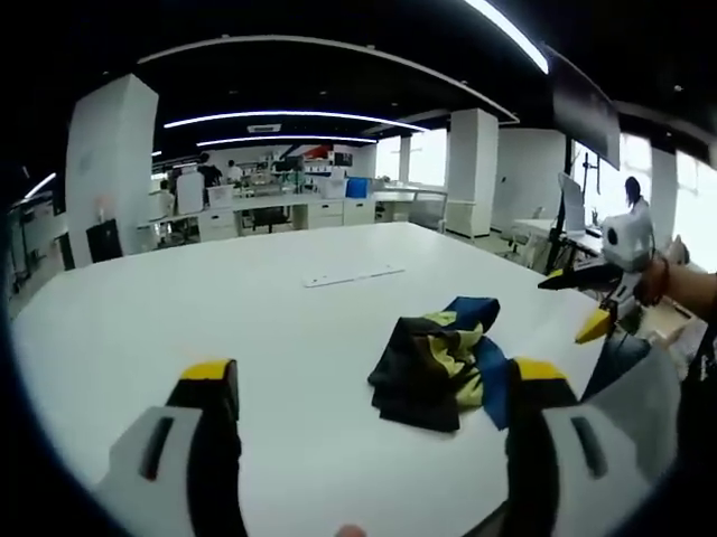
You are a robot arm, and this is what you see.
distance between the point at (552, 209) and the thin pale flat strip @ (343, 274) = 4.926 m
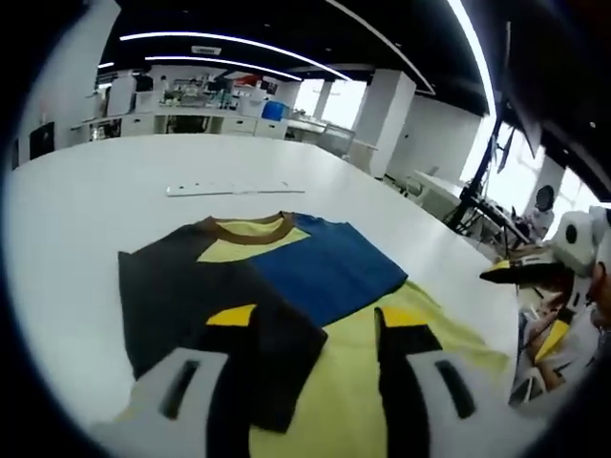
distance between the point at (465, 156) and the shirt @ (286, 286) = 5.016 m
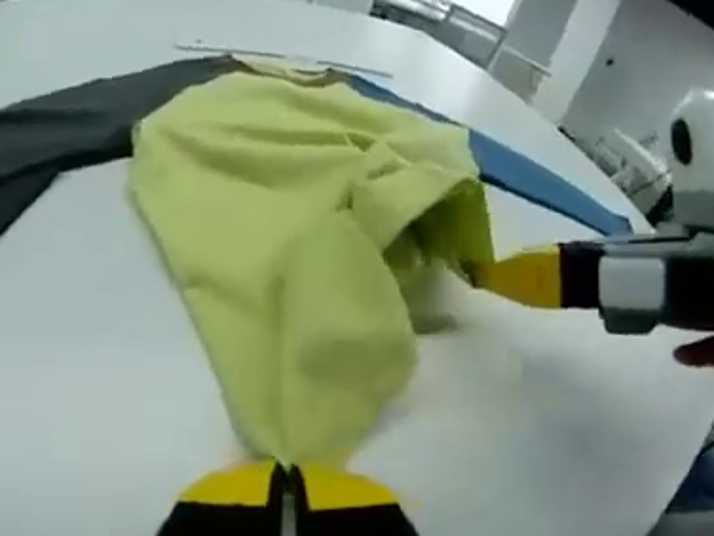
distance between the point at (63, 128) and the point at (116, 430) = 0.222 m
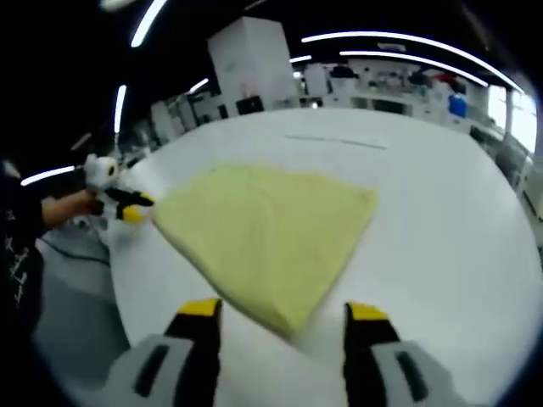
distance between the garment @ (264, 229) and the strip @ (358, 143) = 0.335 m
